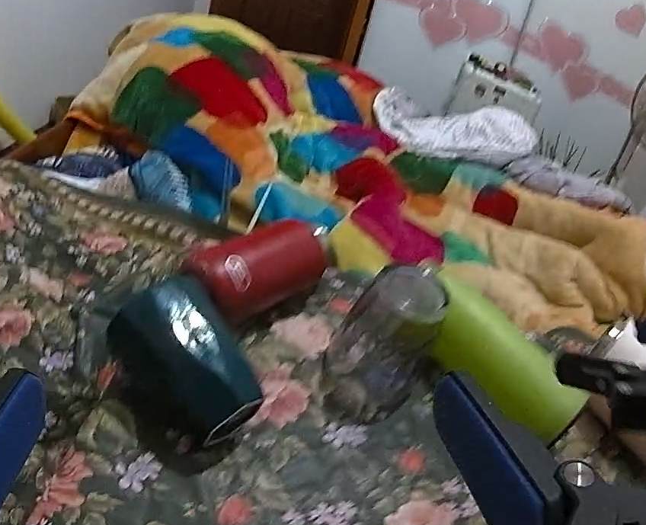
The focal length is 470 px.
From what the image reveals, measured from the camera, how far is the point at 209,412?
0.791 ft

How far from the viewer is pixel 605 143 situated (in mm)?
2042

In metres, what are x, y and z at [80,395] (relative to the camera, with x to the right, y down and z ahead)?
(-0.174, 0.101, 0.301)

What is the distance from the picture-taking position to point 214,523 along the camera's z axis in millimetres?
232

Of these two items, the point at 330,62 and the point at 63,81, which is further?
the point at 63,81

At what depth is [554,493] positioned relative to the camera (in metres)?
0.072

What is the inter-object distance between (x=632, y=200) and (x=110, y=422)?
2.444 m

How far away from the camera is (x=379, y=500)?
0.272m

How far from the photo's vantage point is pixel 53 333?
328 millimetres

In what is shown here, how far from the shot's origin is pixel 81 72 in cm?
160.8

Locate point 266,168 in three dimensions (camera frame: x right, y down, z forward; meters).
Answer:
(-0.084, -0.141, 0.693)

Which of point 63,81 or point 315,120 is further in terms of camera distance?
point 63,81

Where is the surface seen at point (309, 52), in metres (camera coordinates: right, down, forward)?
(-0.047, -1.258, 2.635)

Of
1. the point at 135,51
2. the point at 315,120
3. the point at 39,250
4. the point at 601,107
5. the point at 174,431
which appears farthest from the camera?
the point at 601,107

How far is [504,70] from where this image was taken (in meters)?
1.807

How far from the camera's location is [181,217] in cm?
58.0

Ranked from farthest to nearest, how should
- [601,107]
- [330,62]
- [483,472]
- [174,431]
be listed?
[601,107]
[330,62]
[174,431]
[483,472]

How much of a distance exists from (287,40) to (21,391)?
287.1 cm

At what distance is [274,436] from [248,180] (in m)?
0.436

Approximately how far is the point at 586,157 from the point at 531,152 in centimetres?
148.2

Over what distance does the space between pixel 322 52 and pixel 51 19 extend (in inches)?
66.94

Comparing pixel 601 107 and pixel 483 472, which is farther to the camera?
pixel 601 107

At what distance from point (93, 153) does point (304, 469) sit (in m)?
0.624
